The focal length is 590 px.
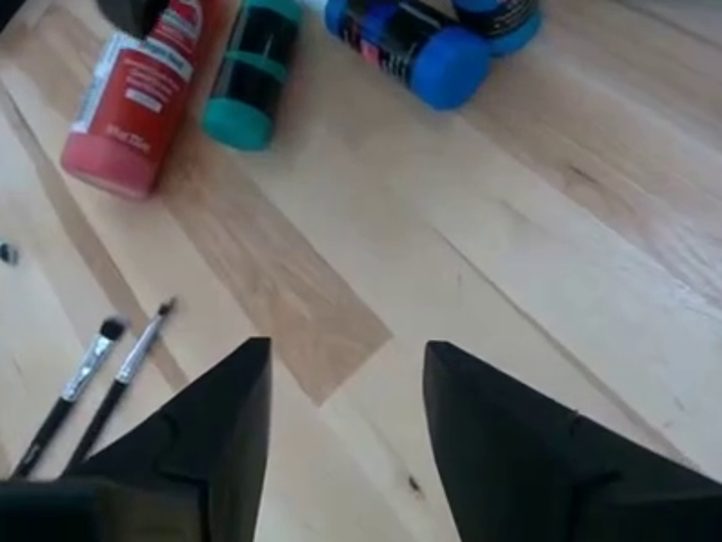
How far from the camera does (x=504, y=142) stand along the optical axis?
0.256 m

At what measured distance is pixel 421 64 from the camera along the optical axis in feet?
0.804

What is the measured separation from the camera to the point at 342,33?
27.4 cm

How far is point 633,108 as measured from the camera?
241 mm

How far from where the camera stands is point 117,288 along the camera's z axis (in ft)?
1.036

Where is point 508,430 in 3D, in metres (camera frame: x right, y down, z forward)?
(0.018, 0.020, 0.075)

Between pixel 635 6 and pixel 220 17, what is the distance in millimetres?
217

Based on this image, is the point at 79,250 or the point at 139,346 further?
the point at 79,250

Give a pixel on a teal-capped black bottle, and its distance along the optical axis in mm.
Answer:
(253, 66), 282 mm

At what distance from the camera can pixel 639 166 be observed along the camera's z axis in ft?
0.767

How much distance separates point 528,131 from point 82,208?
0.840ft

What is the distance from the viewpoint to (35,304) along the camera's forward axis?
1.108 feet

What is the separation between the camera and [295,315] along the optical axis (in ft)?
0.889

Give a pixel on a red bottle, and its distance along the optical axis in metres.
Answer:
(139,88), 0.292 metres

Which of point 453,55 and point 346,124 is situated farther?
point 346,124

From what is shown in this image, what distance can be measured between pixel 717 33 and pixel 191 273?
0.247 m

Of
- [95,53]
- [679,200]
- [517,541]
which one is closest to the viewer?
[517,541]

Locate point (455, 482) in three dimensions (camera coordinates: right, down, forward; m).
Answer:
(0.014, 0.032, 0.092)

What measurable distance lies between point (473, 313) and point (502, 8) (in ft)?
0.404
